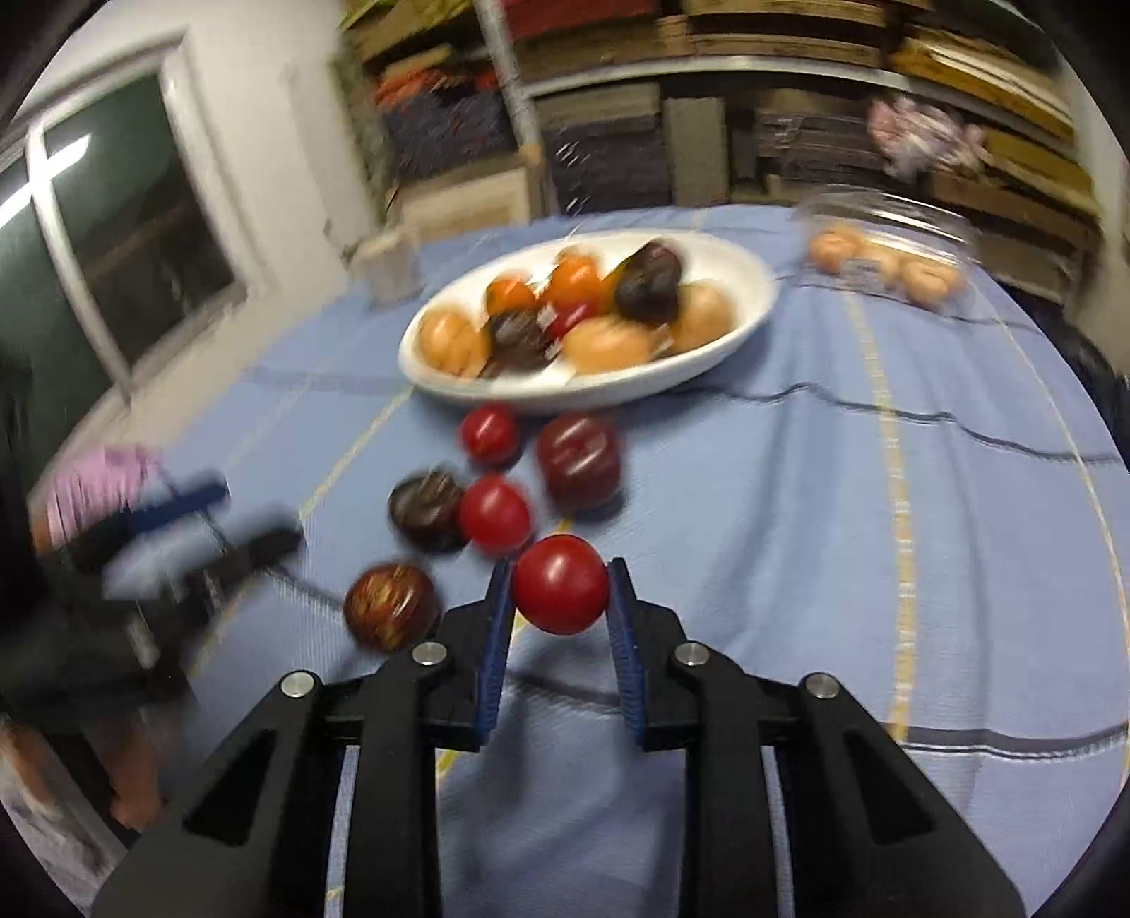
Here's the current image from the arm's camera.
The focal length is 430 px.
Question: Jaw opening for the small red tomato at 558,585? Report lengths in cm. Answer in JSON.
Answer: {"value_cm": 2.7}

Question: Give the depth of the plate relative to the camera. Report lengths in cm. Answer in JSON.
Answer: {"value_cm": 29.5}

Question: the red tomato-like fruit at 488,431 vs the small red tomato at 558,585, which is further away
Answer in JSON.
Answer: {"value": "red tomato-like fruit"}

